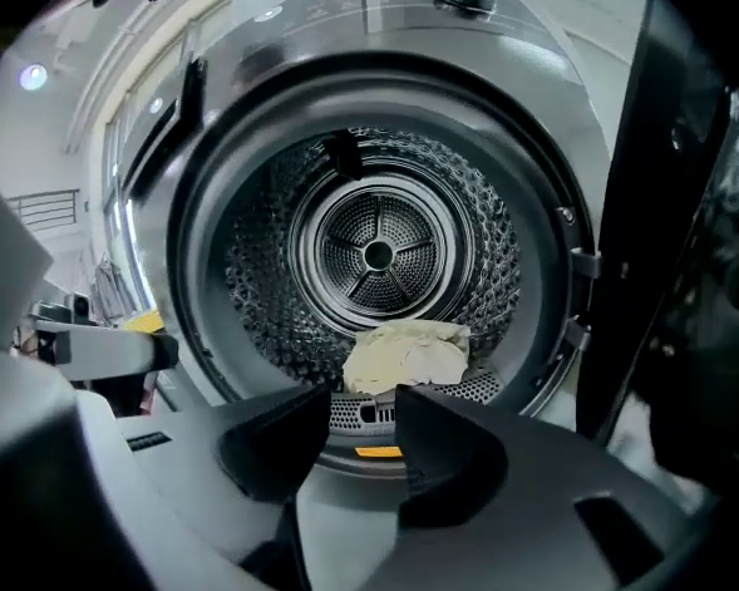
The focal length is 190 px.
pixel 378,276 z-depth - 63.8 cm
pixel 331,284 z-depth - 66.1 cm
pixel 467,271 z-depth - 54.8 cm
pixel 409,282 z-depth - 62.9 cm
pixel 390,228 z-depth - 58.8 cm
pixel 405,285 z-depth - 63.3 cm
